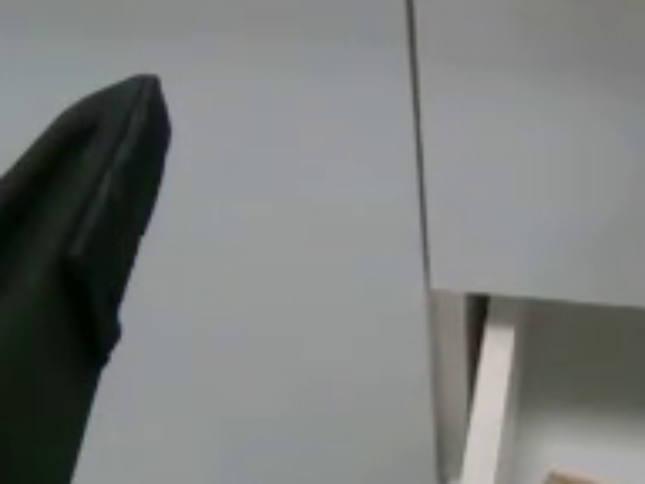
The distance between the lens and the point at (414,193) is 56 cm.
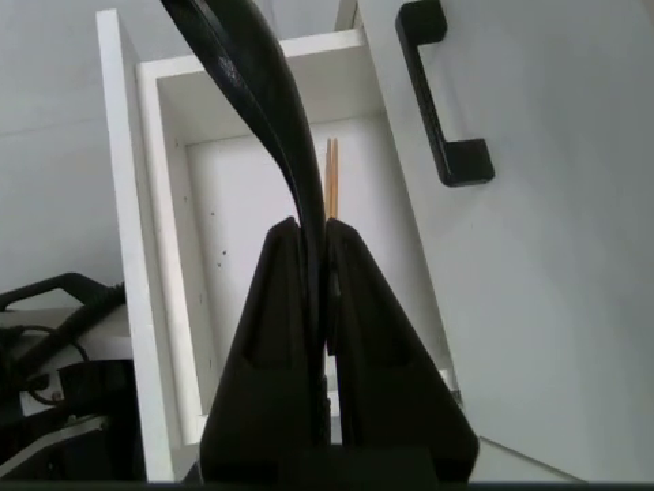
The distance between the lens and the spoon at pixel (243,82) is 10 cm.
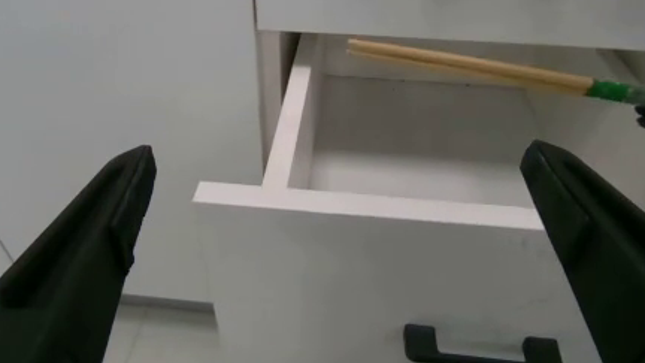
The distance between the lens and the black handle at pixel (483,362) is 32 cm.
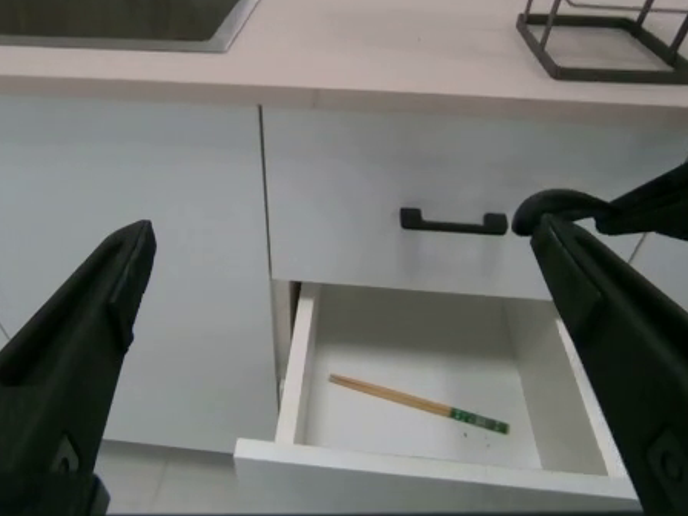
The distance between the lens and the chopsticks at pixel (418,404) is 64 cm.
